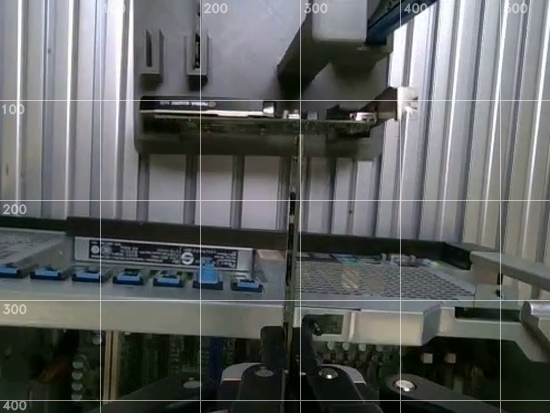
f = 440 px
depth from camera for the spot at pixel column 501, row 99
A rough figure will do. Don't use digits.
Three hundred ninety-seven millimetres.
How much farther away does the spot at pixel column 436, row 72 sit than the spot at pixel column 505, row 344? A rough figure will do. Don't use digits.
Sixty-three millimetres.
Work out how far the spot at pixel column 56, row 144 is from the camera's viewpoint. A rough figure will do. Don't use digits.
Three hundred forty-nine millimetres.
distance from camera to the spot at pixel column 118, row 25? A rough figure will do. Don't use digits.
Three hundred forty-nine millimetres.
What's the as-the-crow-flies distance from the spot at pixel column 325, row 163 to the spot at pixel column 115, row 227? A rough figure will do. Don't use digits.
One hundred eighty-two millimetres.
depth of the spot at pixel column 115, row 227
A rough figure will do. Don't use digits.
Three hundred forty-five millimetres.
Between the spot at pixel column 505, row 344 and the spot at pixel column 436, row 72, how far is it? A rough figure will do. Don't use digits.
Two hundred twenty-six millimetres.
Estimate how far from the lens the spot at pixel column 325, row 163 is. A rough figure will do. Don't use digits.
Three hundred eighty-one millimetres.
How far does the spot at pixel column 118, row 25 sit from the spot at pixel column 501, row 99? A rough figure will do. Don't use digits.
Three hundred thirty-three millimetres.
